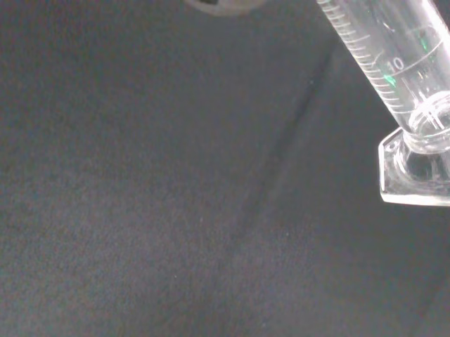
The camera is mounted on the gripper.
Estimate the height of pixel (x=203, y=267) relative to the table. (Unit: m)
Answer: Its height is 0.00 m.
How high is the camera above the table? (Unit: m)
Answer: It's 0.27 m up.
